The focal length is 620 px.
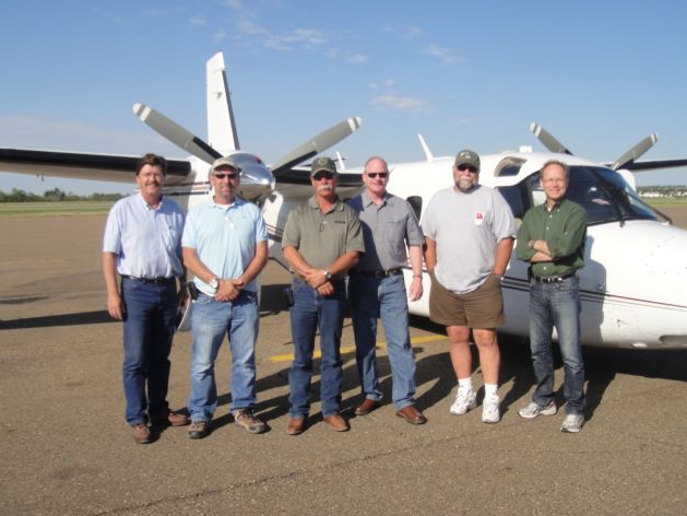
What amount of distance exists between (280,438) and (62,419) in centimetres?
192

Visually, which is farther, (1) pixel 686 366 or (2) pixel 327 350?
(1) pixel 686 366

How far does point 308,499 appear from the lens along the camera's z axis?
3.77 m

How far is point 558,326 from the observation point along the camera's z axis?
16.4ft

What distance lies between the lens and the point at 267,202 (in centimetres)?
1113

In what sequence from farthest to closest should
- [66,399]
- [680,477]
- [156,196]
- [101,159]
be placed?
1. [101,159]
2. [66,399]
3. [156,196]
4. [680,477]

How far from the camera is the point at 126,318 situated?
4731 mm

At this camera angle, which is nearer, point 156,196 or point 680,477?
point 680,477

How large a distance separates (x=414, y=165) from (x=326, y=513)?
6.01 metres

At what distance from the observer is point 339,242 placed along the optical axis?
4816 mm

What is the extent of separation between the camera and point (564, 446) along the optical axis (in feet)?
15.0

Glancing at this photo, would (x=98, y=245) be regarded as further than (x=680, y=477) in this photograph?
Yes

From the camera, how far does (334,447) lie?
15.2 ft

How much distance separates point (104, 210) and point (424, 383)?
258 feet

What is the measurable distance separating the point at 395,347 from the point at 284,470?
1.50 meters

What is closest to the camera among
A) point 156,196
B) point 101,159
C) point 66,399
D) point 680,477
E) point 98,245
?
point 680,477

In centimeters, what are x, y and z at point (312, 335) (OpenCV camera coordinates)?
(-25, 62, 500)

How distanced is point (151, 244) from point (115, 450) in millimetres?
1551

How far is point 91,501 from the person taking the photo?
12.3ft

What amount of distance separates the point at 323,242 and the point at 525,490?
7.42 ft

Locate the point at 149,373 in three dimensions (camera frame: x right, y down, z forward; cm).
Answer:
(-159, 94, 504)

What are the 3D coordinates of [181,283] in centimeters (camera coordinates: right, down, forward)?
(-139, 22, 529)

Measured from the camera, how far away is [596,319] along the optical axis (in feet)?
18.6
